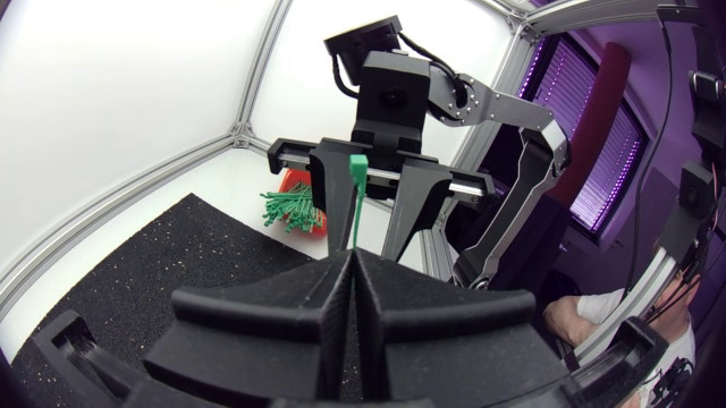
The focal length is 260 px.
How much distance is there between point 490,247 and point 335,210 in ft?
1.31

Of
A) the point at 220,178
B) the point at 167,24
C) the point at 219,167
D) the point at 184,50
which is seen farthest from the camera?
the point at 219,167

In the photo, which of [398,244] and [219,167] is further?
[219,167]

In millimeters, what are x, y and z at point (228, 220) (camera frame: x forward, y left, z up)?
(490, 258, -73)

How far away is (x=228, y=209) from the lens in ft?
1.75

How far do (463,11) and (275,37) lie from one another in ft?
1.92

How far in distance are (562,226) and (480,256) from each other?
861mm

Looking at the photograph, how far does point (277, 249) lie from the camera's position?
0.48 metres

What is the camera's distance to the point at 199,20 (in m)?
0.41

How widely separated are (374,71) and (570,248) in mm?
3305

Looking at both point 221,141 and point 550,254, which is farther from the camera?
point 550,254

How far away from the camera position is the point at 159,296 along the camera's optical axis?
0.28m

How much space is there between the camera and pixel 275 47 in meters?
0.71

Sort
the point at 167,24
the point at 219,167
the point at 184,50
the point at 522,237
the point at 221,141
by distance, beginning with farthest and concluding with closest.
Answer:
the point at 522,237 → the point at 221,141 → the point at 219,167 → the point at 184,50 → the point at 167,24

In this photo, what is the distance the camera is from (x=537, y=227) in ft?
2.93

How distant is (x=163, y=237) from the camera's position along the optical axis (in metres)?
0.37

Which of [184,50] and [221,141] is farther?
[221,141]

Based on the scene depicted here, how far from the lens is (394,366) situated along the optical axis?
0.101 feet

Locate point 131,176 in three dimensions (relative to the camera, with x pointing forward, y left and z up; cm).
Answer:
(41.2, 48.7, 2.0)

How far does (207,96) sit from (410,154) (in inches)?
25.56

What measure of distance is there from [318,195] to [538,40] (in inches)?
31.68

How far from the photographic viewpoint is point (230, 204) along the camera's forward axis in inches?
21.64

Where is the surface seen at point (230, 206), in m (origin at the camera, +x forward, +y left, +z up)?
(0.544, 0.279, -0.049)
